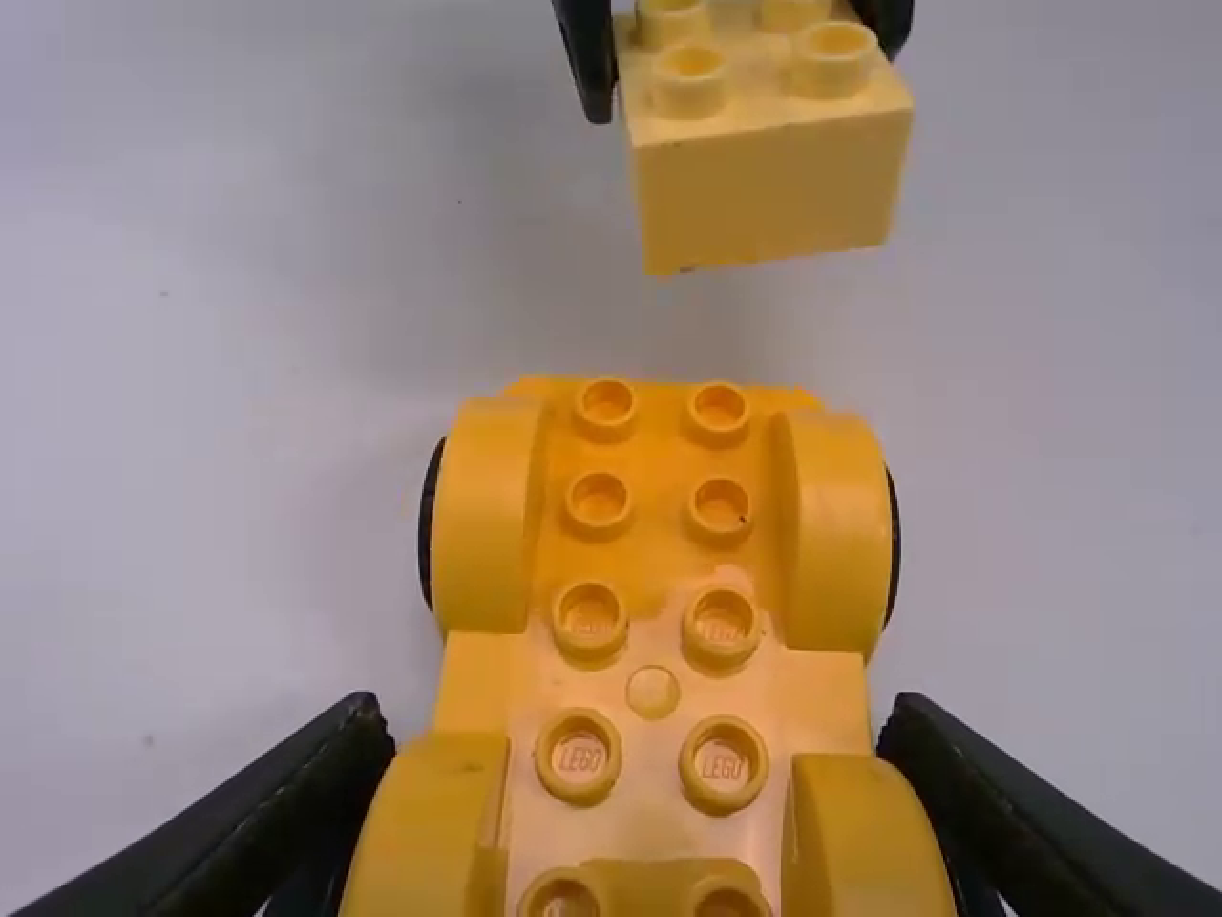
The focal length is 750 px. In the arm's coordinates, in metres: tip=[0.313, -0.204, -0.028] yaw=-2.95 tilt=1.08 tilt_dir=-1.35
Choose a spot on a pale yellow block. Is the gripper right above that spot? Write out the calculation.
Pale yellow block: at (770, 193)
Spot straight below the gripper: (630, 735)
Gap right in the picture ≈ 0.019 m
Gap up in the picture ≈ 0.049 m
Picture right, in the arm's axes = (cos(yaw), sin(yaw)) = (cos(-2.95), sin(-2.95)) = (-0.982, -0.190)
Picture up, in the arm's axes = (-sin(yaw), cos(yaw)) = (0.190, -0.982)
Move = gap right · picture right + gap up · picture up = 0.019 · (-0.982, -0.190) + 0.049 · (0.190, -0.982) = (-0.009, -0.052) m
Goal = tip + move = (0.313, -0.204) + (-0.009, -0.052) = (0.304, -0.256) m
Distance to move = √((-0.009)² + (-0.052)²) = 0.053 m
Lined up (within 0.02 m)? 0.053 ≥ 0.02, so no
